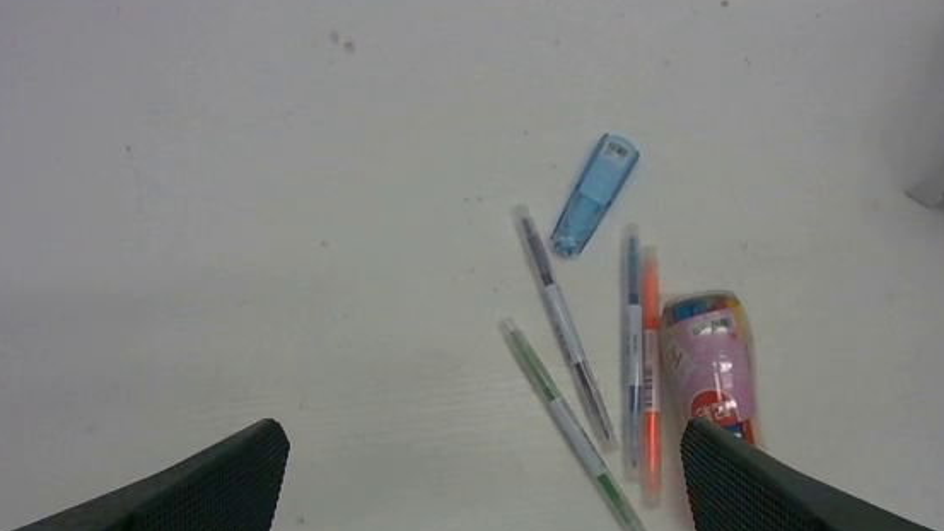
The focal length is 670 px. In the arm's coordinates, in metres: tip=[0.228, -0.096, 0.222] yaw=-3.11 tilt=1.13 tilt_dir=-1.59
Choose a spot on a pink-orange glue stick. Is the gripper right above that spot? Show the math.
Pink-orange glue stick: pixel (709, 366)
Spot straight below the gripper: (443, 512)
Offset right in the picture ≈ 0.136 m
Offset up in the picture ≈ 0.075 m
Picture right, in the arm's axes = (cos(yaw), sin(yaw)) = (cos(-3.11), sin(-3.11)) = (-1.000, -0.032)
Picture up, in the arm's axes = (-sin(yaw), cos(yaw)) = (0.032, -1.000)
Move = offset right × picture right + offset up × picture up = 0.136 × (-1.000, -0.032) + 0.075 × (0.032, -1.000) = (-0.134, -0.079) m
Target = tip + move = (0.228, -0.096) + (-0.134, -0.079) = (0.094, -0.175) m
Length of the move = √((-0.134)² + (-0.079)²) = 0.156 m
Lined up (within 0.02 m)? 0.156 ≥ 0.02, so no
